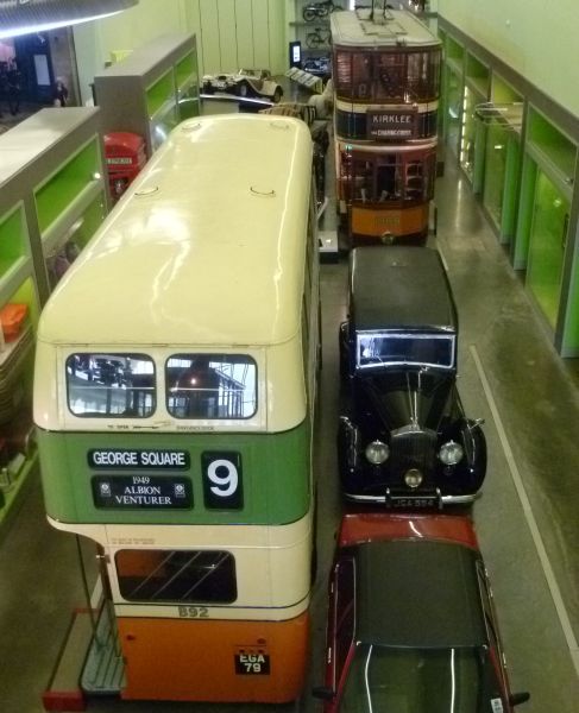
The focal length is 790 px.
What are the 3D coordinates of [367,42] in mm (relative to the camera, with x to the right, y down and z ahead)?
(1468, -5884, 14789)

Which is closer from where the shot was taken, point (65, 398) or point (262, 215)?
point (65, 398)

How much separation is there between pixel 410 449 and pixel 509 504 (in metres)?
1.42

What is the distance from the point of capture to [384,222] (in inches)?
615

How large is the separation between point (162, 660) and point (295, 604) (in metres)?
1.21

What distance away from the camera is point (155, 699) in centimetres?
636

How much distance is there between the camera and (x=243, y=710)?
644 cm

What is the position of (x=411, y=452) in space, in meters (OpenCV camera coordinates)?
(1.28, 1.00, 8.26)

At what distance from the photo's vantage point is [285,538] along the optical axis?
5.49 m

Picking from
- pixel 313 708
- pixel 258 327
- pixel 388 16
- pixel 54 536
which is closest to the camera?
pixel 258 327

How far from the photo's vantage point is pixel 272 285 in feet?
17.9

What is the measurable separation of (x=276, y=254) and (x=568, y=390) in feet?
20.9

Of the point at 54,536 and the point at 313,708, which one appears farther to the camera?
the point at 54,536

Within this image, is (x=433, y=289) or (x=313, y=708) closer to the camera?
(x=313, y=708)

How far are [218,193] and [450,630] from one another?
160 inches

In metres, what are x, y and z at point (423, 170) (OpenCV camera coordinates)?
(2.58, -3.58, 15.20)

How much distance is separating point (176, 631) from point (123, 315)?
254cm

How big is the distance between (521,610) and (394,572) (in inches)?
80.2

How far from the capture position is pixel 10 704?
658 centimetres

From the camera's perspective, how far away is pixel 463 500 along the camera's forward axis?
330 inches

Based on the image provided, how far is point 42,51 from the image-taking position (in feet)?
75.9

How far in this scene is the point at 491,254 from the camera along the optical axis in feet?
50.8

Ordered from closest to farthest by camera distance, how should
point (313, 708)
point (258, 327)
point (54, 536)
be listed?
point (258, 327), point (313, 708), point (54, 536)
